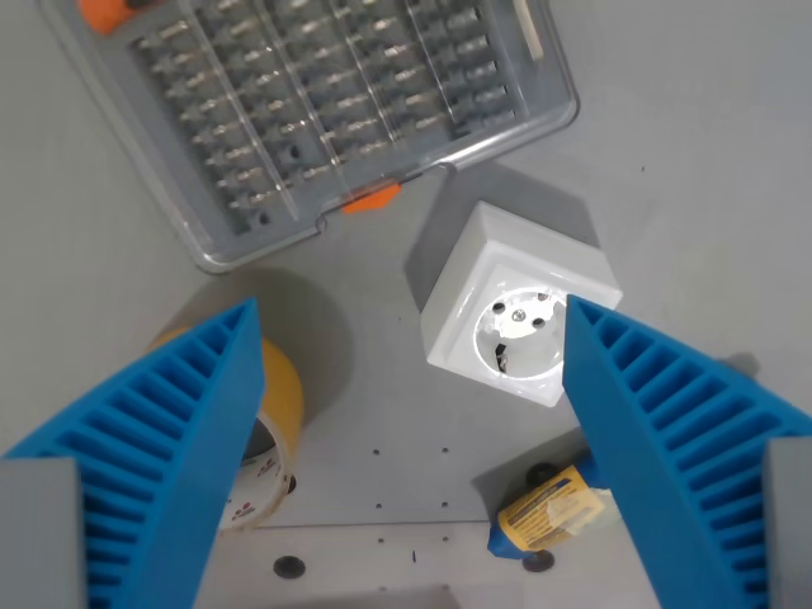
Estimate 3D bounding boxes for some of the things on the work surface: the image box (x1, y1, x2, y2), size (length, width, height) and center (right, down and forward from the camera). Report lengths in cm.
- white power socket: [421, 202, 622, 406]; [6.2, 6.1, 5.1]; [4.7, -0.3, 33.2] cm

